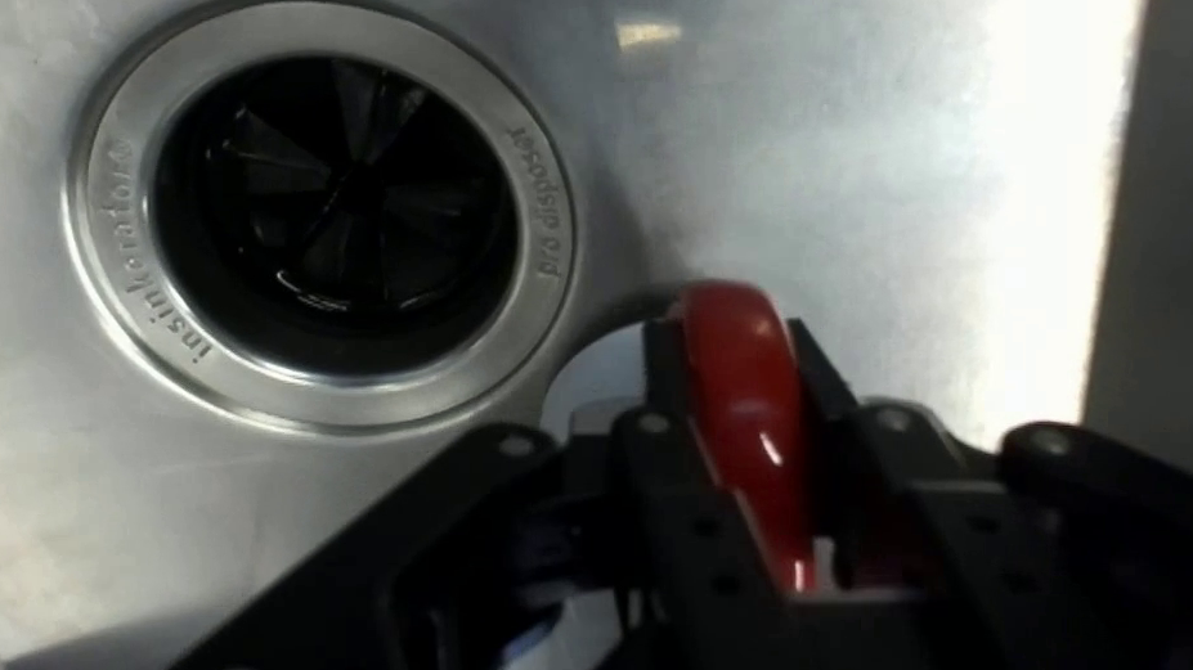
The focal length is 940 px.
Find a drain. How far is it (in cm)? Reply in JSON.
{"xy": [321, 197], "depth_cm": 24.8}
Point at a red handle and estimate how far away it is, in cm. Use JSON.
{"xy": [743, 368], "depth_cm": 13.9}
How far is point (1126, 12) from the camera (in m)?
0.198
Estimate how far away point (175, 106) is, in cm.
20.8
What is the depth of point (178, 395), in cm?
24.4
